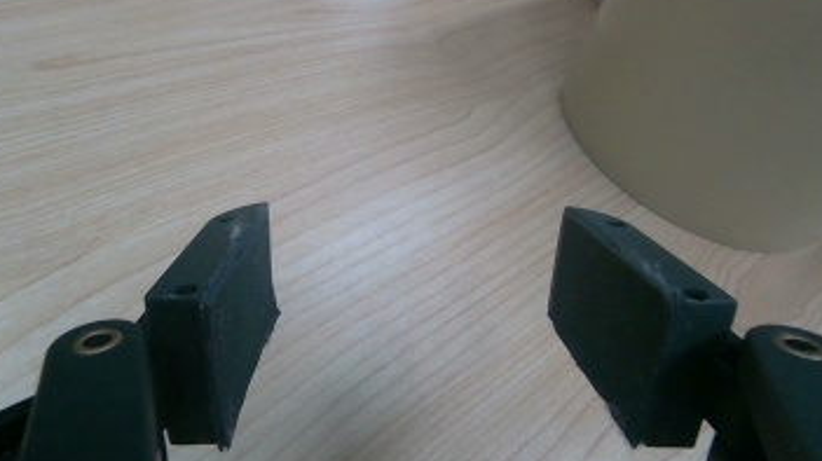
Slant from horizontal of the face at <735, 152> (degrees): 84
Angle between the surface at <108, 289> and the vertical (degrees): 90
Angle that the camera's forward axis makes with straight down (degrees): 40
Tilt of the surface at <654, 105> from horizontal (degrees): 87
